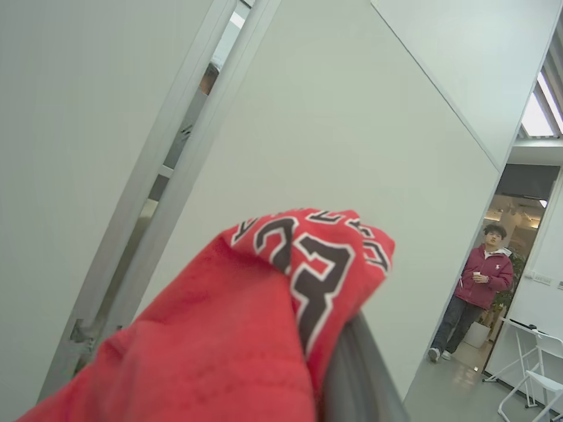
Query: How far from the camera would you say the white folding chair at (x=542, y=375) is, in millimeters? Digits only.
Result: 1873
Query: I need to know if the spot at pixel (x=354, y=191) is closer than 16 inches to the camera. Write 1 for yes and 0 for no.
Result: 0
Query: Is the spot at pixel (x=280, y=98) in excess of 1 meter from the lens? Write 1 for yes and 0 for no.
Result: 0
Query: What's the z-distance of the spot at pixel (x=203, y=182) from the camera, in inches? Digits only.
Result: 19.3
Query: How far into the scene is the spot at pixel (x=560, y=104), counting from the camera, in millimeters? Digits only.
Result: 2552
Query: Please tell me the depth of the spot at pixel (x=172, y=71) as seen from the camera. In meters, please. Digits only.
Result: 0.445
